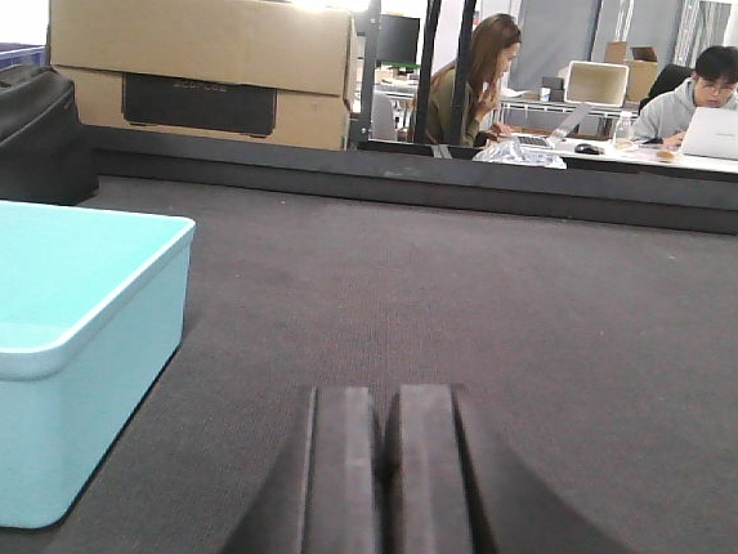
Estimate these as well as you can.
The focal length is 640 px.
1. what is distance of the spot at pixel [137, 259] to the camera
Options: 50.1 centimeters | 102.0 centimeters | 71.5 centimeters | 35.2 centimeters
50.1 centimeters
2. Please report the distance between the lens and the big cardboard box at [205, 63].
Options: 142.0 centimeters | 99.5 centimeters
99.5 centimeters
3. Hey, which is nearer the camera, the spot at pixel [566, 358] or the spot at pixel [332, 545]?
Options: the spot at pixel [332, 545] | the spot at pixel [566, 358]
the spot at pixel [332, 545]
